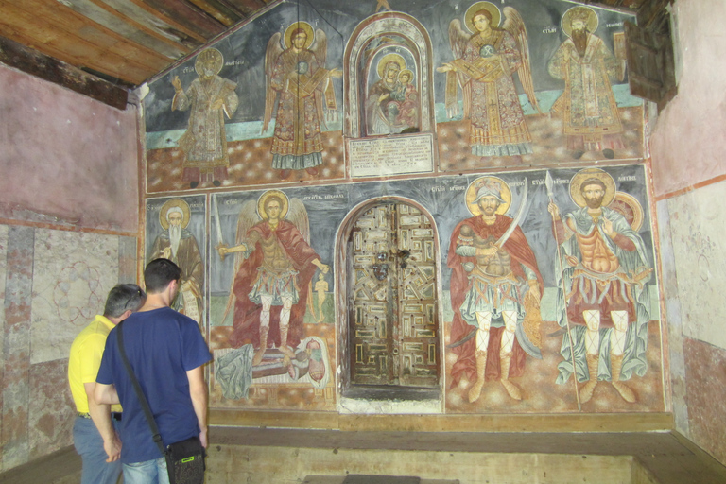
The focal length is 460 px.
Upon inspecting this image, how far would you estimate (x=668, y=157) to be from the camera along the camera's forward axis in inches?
189

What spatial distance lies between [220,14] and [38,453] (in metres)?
5.46

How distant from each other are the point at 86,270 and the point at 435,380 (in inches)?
175

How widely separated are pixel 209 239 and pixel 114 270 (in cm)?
124

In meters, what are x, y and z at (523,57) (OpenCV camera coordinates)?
(1.91, -2.20, 5.50)

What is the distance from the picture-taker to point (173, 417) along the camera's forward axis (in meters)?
2.70

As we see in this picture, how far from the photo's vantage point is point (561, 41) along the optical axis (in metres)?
5.44

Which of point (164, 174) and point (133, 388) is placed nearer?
point (133, 388)

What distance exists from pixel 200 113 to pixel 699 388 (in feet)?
21.3

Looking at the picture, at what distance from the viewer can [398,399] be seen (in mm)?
5484

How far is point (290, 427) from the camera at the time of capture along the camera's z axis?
5.59m

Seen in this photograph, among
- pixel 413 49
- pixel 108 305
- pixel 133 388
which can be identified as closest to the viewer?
pixel 133 388

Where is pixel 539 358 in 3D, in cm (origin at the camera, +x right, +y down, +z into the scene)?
(198, 131, 518)

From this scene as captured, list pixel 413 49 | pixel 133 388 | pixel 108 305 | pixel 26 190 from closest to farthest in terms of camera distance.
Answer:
pixel 133 388
pixel 108 305
pixel 26 190
pixel 413 49

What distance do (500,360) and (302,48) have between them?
4598 millimetres

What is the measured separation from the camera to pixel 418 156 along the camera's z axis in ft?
18.4

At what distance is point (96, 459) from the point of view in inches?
128

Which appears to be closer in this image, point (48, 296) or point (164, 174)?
point (48, 296)

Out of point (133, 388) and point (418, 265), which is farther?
point (418, 265)

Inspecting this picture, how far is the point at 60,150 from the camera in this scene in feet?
17.5

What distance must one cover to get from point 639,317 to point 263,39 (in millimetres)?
5702

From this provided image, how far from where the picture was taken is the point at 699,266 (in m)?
4.43

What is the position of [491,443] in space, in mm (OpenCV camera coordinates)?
(1352, 2130, 4879)
